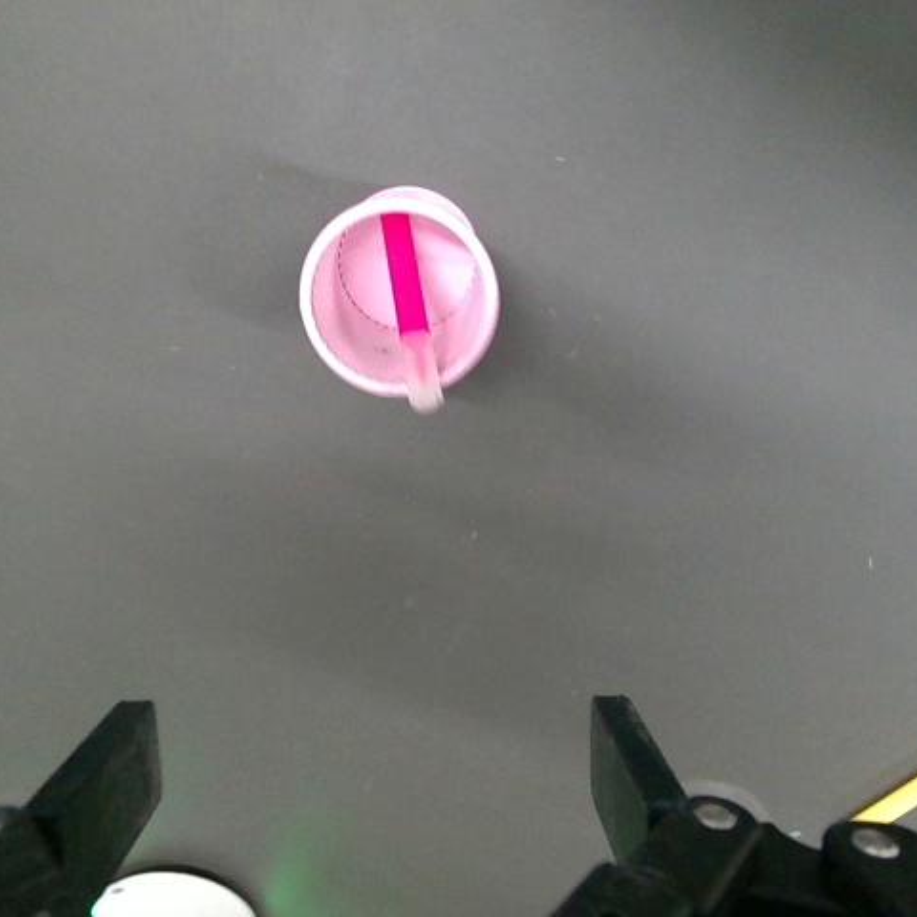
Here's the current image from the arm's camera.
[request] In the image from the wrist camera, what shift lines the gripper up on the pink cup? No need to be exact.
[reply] left by 1 in, up by 5 in
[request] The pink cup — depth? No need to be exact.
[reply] 16 in
